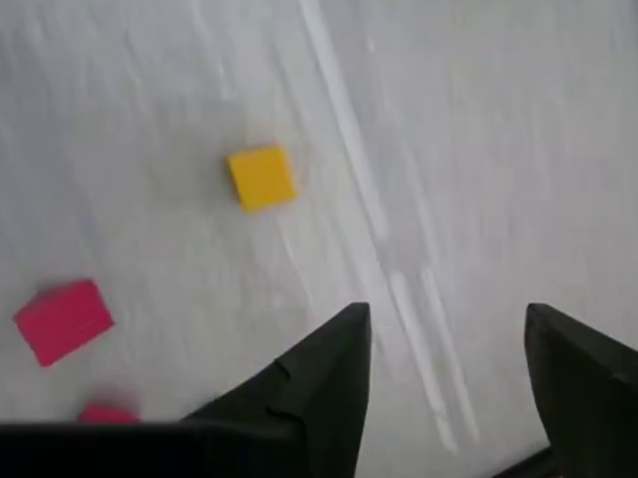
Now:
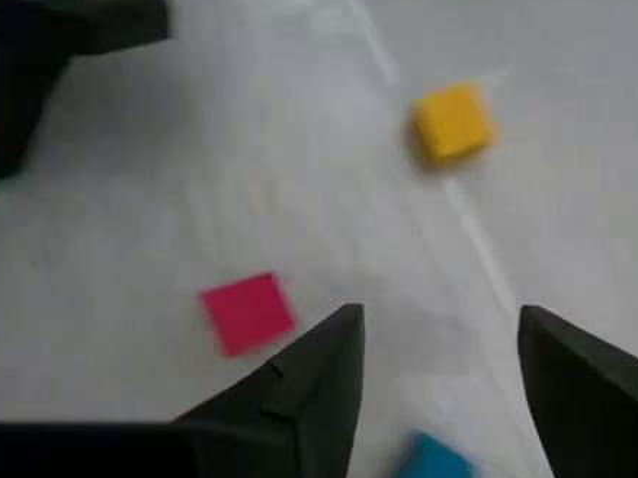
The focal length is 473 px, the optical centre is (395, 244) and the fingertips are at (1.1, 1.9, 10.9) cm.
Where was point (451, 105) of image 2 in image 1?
[262, 165]
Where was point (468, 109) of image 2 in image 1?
[278, 170]
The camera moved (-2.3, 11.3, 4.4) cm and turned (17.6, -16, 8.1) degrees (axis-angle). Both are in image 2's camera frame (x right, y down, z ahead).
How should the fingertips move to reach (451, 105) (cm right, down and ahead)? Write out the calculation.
Same point in image 1: (262, 165)
Lens distortion: small
Corrected for the turn = (262, 165) rotated by (-17.6, 16, -8.1) degrees = (399, 322)
Disparity in y = 322 − 105 = 217 px
Pixels from centre = 322 − 244 = 78 px
Depth = (focal length × move down − pixels from centre × move ahead) ÷ disparity = (473 × 11.3 − 78 × 4.4) ÷ 217 = (5344.9 − 343.2) ÷ 217 = 5001.7 ÷ 217 = 23.0 cm
Right of the camera = (x − centre x) × depth ÷ focal length = (451 − 395) × 23.0 ÷ 473 = 2.7 cm
Down from the camera = (y − centre y) × depth ÷ focal length = (105 − 244) × 23.0 ÷ 473 = -6.8 cm
Offset = (right, down, depth) − fingertips = (2.7, -6.8, 23.0) − (1.1, 1.9, 10.9) = (1.6, -8.7, 12.1) cm
Between the fingers? no
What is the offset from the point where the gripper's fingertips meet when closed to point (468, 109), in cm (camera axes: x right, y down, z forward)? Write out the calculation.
Same point in image 1: (278, 170)
Lens distortion: small
Corrected for the turn = (278, 170) rotated by (-17.6, 16, -8.1) degrees = (414, 324)
Disparity in y = 324 − 109 = 215 px
Pixels from centre = 324 − 244 = 80 px
Depth = (focal length × move down − pixels from centre × move ahead) ÷ disparity = (473 × 11.3 − 80 × 4.4) ÷ 215 = (5344.9 − 352) ÷ 215 = 4992.9 ÷ 215 = 23.2 cm
Right of the camera = (x − centre x) × depth ÷ focal length = (468 − 395) × 23.2 ÷ 473 = 3.6 cm
Down from the camera = (y − centre y) × depth ÷ focal length = (109 − 244) × 23.2 ÷ 473 = -6.6 cm
Offset = (right, down, depth) − fingertips = (3.6, -6.6, 23.2) − (1.1, 1.9, 10.9) = (2.5, -8.5, 12.3) cm
Between the fingers? no
